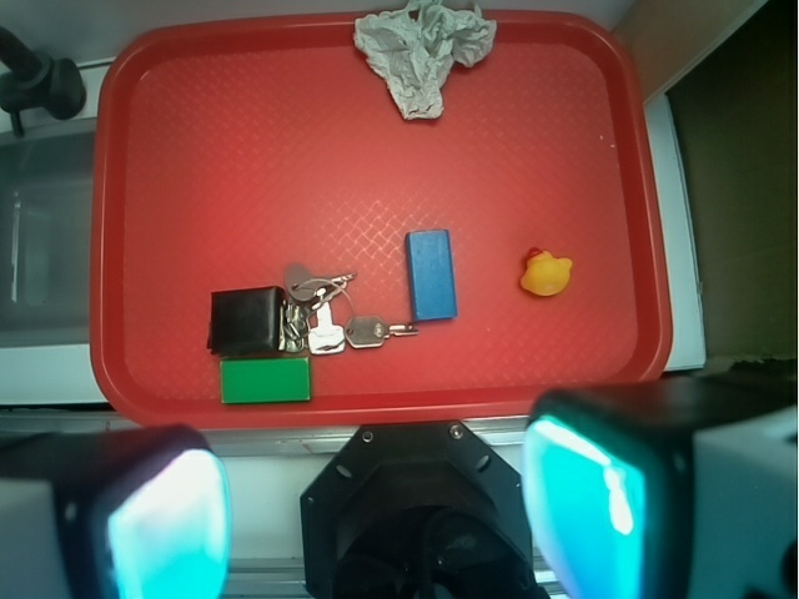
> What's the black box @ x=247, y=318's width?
5.0 centimetres.
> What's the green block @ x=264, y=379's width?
3.0 centimetres.
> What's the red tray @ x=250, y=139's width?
25.9 centimetres.
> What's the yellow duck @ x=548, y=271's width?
3.1 centimetres.
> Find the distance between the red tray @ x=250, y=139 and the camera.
30.5 centimetres.
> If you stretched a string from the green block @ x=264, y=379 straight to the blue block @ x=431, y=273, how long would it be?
13.5 centimetres.
